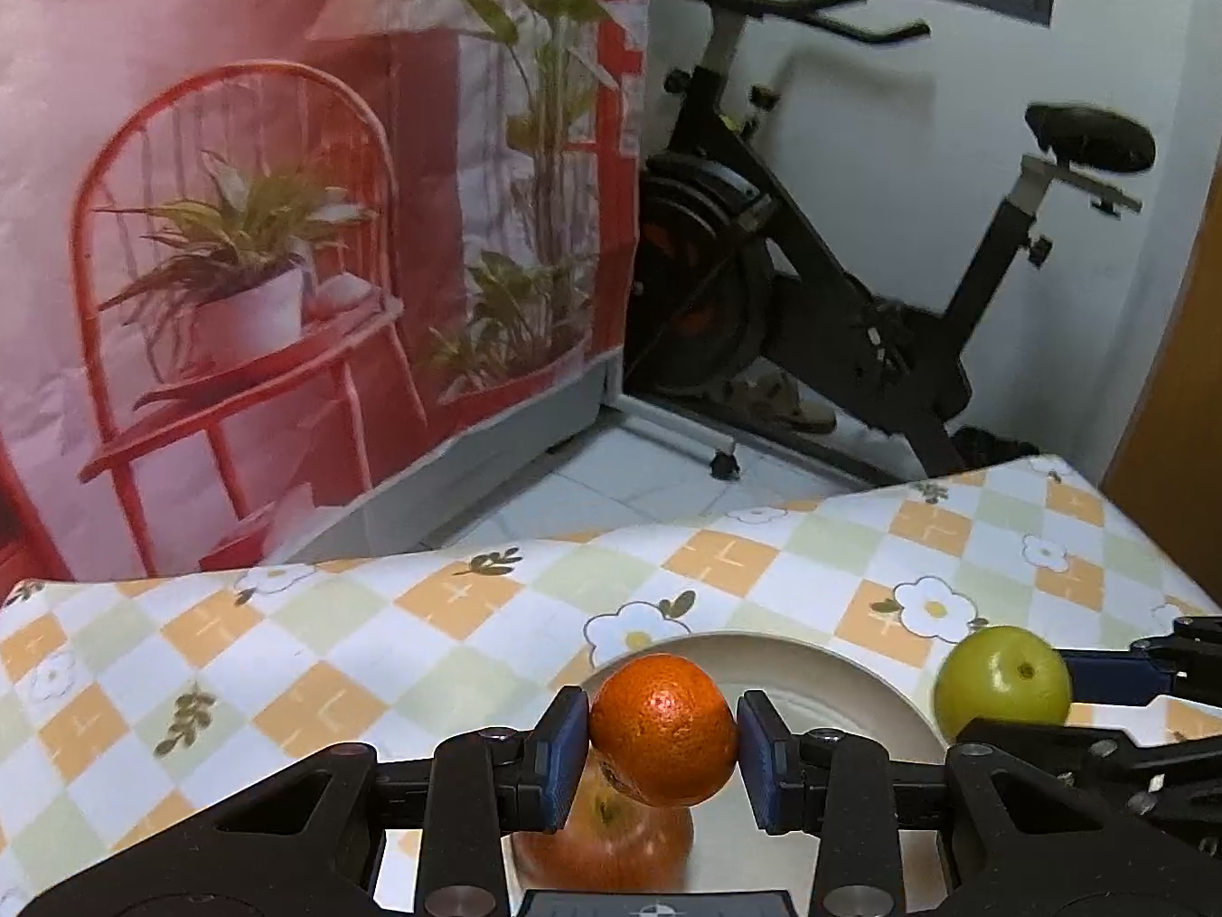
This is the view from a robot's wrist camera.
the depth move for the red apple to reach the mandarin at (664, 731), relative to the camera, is closer
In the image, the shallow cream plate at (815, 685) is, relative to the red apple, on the right.
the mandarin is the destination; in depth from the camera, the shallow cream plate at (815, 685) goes closer
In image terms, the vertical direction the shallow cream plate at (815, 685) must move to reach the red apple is down.
